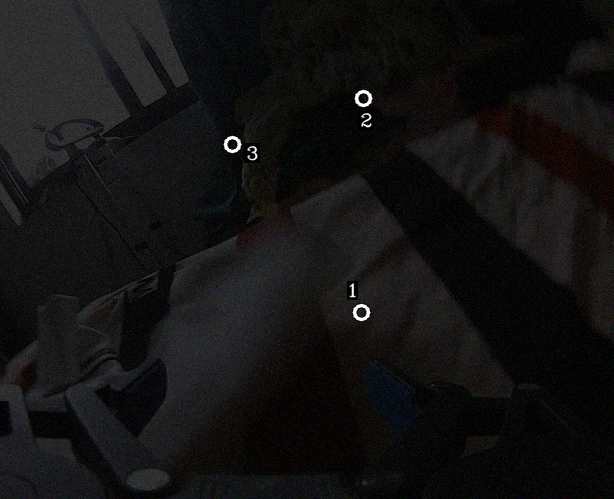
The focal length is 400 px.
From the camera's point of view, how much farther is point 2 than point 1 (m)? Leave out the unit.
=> 0.808
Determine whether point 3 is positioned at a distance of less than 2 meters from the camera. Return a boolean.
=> True
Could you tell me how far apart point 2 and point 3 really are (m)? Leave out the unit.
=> 0.542
